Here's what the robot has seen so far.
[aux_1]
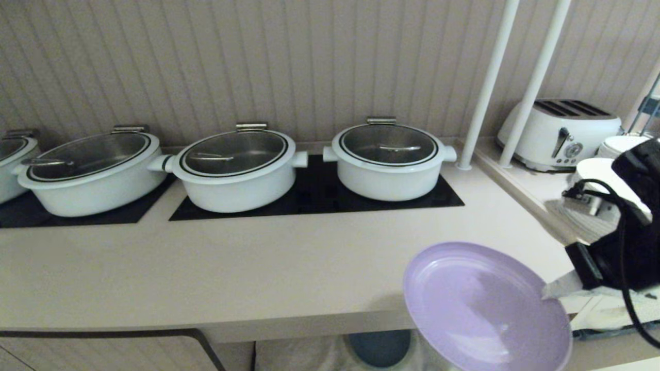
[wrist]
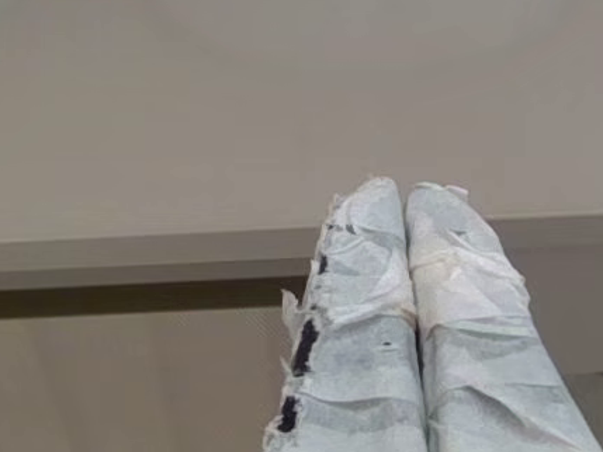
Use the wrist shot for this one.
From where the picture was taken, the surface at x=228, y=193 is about 34 centimetres away.
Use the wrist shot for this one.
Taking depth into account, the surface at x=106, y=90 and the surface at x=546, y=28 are 20 centimetres apart.
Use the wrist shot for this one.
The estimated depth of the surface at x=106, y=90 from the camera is 39 centimetres.
